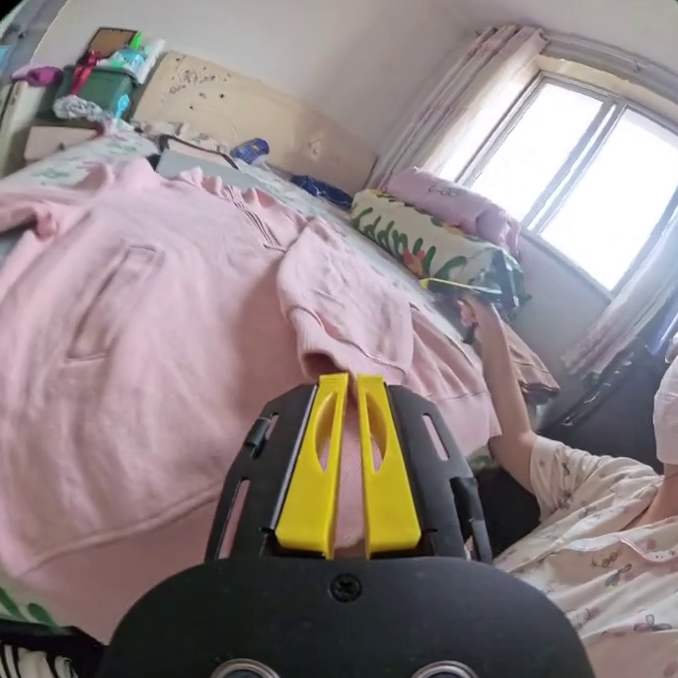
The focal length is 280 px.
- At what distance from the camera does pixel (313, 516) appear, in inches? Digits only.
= 2.4
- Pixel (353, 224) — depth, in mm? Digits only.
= 1367
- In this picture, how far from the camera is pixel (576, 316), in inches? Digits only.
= 39.0
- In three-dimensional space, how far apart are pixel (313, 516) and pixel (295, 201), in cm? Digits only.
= 120.4
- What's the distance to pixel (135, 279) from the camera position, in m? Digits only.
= 0.184
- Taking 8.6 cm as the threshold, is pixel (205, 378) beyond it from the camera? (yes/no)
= yes
